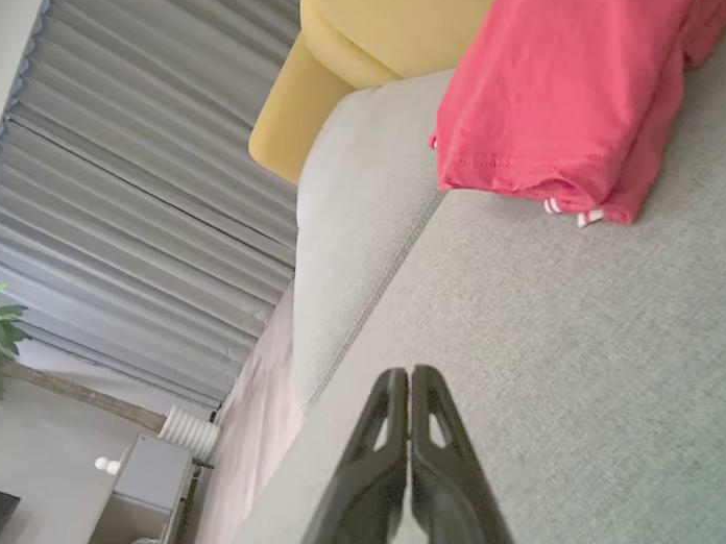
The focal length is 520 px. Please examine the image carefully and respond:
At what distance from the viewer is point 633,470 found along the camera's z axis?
148mm

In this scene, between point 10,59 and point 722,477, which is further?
point 10,59

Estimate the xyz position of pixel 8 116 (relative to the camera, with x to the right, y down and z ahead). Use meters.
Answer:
(-2.192, -0.955, 3.478)

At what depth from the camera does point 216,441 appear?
11.362 ft

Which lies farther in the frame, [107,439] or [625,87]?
[107,439]

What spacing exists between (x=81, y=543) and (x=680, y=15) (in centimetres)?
318.2

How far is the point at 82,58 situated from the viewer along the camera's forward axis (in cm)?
343.1

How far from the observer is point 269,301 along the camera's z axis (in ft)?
13.041

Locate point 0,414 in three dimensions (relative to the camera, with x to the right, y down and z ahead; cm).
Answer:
(-213.0, 83.9, 306.9)

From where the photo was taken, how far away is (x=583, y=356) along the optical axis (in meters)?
0.187

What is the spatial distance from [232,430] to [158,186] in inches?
68.24

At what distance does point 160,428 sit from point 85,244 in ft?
4.523

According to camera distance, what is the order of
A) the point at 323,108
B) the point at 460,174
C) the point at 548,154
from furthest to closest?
the point at 323,108, the point at 460,174, the point at 548,154

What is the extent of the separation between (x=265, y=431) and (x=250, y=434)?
12.68 inches

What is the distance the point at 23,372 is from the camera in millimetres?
3223

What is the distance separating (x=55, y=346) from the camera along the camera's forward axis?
12.862 feet

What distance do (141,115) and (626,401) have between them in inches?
151.30

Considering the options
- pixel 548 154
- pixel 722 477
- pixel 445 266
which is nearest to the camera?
pixel 722 477

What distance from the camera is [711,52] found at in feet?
0.694

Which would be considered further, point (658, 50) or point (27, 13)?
point (27, 13)

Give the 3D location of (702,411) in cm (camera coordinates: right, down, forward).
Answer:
(10.0, 4.0, 13.9)

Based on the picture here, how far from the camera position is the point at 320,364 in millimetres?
684

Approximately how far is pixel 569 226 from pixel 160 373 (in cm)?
424.2
